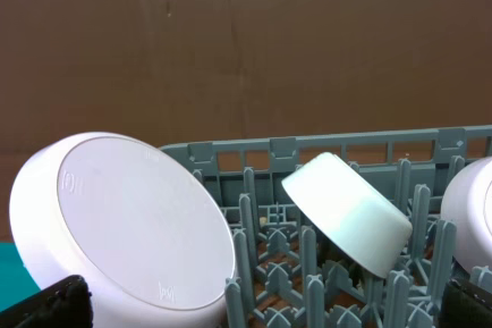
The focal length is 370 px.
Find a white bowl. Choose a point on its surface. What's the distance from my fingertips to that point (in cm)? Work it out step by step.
Where the fingertips would meet: at (263, 297), depth ≈ 9.5 cm
White bowl: at (117, 220), depth ≈ 24.6 cm
Ahead = object depth − fingertip depth = 24.6 − 9.5 = 15.1 cm
Right of the fingertips ≈ -9.8 cm
Down from the fingertips ≈ 0.5 cm
Distance = √(ahead² + right² + down²) = √(15.1² + (-9.8)² + 0.5²) = 18.0 cm
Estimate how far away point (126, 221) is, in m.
0.25
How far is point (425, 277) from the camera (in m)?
0.33
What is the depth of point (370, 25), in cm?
52.8
